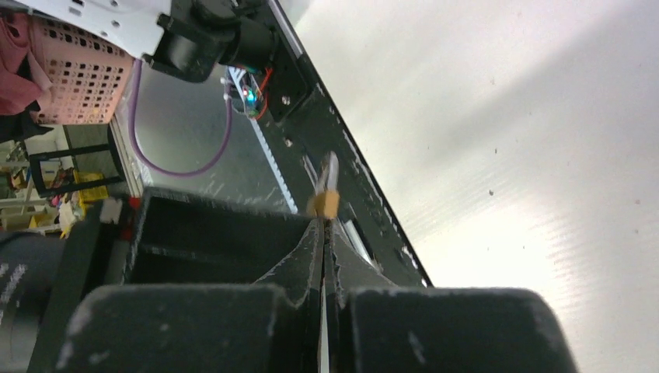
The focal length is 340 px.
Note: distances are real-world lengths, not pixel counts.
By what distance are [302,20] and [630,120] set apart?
34.0 centimetres

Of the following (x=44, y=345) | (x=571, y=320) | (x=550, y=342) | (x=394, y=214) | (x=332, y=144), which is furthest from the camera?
(x=332, y=144)

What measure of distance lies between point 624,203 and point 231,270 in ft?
0.876

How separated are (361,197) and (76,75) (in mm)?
647

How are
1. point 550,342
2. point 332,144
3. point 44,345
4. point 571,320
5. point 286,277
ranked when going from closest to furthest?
point 550,342 → point 286,277 → point 44,345 → point 571,320 → point 332,144

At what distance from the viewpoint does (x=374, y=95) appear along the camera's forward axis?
14.01 inches

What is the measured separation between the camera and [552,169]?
0.260 meters

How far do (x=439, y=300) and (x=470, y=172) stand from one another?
29.1 cm

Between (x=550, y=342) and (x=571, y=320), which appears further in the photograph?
(x=571, y=320)

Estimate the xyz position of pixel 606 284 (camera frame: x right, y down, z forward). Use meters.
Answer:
(0.204, 0.071, 0.244)

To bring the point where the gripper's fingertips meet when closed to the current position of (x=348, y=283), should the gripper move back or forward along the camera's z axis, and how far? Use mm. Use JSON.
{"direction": "back", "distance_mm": 70}

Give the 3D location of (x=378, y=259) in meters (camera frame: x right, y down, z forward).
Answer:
(0.056, 0.078, 0.367)

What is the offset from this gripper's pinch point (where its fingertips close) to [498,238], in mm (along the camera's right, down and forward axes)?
(149, 28, 139)

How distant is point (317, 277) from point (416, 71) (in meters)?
0.288

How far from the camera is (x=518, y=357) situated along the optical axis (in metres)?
0.030

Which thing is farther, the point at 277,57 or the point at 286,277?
the point at 277,57

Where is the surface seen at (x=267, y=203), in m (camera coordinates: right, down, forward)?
(-0.084, 0.022, 0.473)

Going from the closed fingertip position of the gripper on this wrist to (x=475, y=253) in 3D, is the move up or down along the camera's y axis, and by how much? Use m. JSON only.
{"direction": "down", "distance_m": 0.043}

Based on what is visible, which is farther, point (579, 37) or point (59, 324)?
point (579, 37)

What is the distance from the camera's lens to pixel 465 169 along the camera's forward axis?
0.991 feet

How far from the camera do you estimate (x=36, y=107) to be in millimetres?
676

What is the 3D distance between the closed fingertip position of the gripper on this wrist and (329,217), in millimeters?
15

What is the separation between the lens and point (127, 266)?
4.78 inches

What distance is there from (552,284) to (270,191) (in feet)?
1.095

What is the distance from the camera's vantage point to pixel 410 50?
1.069ft

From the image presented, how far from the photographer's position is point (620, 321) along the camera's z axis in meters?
0.241

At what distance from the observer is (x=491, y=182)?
0.946 feet
